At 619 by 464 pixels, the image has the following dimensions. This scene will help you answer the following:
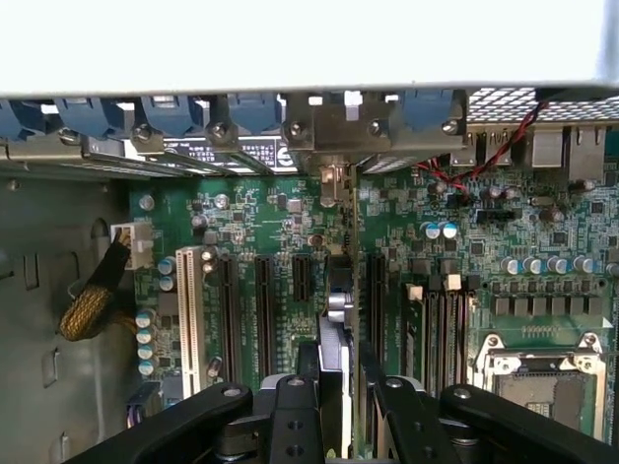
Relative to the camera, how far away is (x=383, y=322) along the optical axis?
0.22 m

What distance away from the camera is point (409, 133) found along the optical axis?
0.334 feet

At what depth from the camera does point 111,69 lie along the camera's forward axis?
6.1cm

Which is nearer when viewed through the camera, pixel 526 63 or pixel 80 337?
pixel 526 63

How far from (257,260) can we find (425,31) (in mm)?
160

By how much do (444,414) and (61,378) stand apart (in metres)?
0.16

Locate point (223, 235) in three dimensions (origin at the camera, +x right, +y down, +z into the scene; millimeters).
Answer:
(-48, 2, 215)

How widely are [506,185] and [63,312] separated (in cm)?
22.8

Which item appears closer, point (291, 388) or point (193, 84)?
point (193, 84)

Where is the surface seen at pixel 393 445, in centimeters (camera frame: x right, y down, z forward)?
(1.7, 4.4, 7.8)

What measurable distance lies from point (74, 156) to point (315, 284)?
0.461ft

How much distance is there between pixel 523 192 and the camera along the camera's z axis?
21.2 centimetres

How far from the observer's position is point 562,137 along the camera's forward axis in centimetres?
18.6

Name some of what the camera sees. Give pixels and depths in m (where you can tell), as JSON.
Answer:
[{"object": "silver bracket", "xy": [332, 182], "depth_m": 0.195}, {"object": "gpu", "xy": [336, 325]}]

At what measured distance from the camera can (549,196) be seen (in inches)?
8.38

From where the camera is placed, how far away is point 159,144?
4.11 inches

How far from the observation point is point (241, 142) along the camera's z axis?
0.10 m

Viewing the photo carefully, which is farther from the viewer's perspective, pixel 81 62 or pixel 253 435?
pixel 253 435
